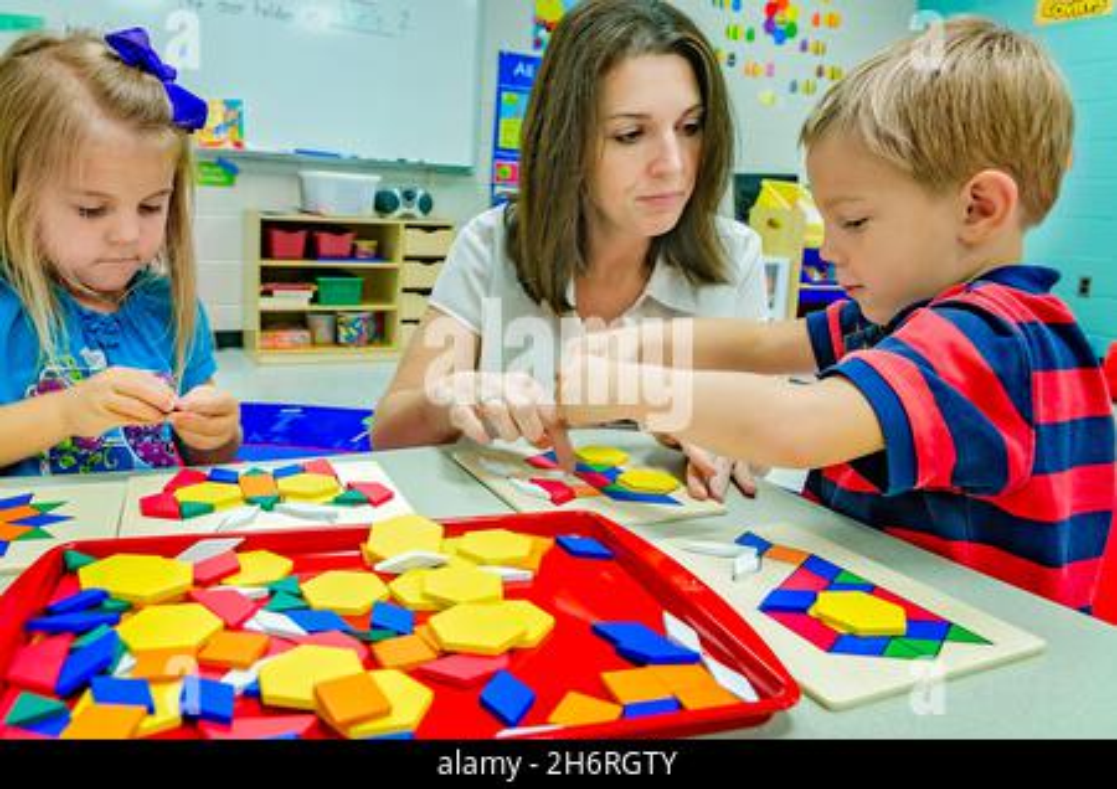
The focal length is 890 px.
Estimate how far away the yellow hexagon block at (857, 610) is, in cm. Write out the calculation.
Endpoints: (811, 605), (907, 621)
Actual size ≈ 5.8 cm
Size in pixels = sqrt((907 - 811)^2 + (621 - 605)^2) = 97 px
Depth = focal length * actual size / size in pixels = 890 * 5.8 / 97 = 53.2 cm
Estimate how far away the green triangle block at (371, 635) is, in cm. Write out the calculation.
Endpoints: (349, 633), (399, 633)
Actual size ≈ 2.7 cm
Size in pixels = 399 - 349 = 50 px
Depth = focal length * actual size / size in pixels = 890 * 2.7 / 50 = 48.1 cm
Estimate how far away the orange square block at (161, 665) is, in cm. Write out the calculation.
Endpoints: (133, 666), (198, 665)
Actual size ≈ 3.2 cm
Size in pixels = sqrt((198 - 133)^2 + (666 - 665)^2) = 65 px
Depth = focal length * actual size / size in pixels = 890 * 3.2 / 65 = 43.8 cm
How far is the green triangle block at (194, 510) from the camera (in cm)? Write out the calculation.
Endpoints: (179, 511), (214, 508)
Actual size ≈ 2.6 cm
Size in pixels = sqrt((214 - 179)^2 + (511 - 508)^2) = 35 px
Depth = focal length * actual size / size in pixels = 890 * 2.6 / 35 = 66.1 cm
